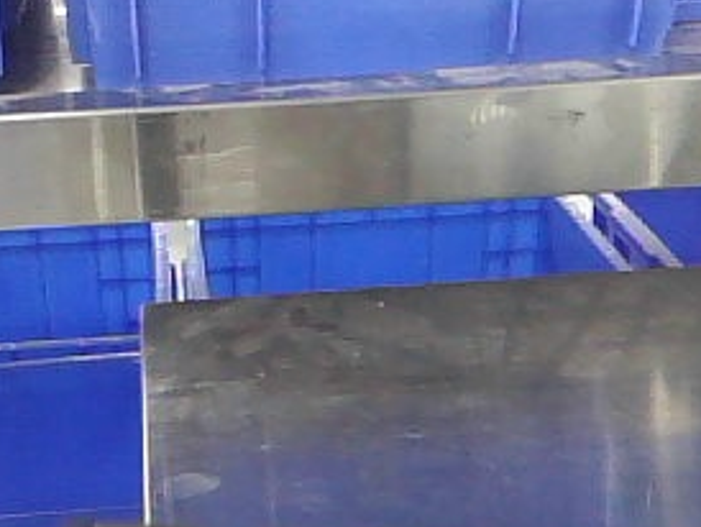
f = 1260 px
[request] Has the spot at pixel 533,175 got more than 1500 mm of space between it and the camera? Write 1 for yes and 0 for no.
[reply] 0
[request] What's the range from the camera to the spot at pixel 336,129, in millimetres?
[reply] around 616 mm
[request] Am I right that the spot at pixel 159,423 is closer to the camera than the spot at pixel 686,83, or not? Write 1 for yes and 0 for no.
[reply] 1
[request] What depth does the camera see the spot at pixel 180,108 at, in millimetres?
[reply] around 600 mm
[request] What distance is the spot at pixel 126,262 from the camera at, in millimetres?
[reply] around 1468 mm
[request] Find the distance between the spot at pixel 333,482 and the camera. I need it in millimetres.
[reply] around 491 mm
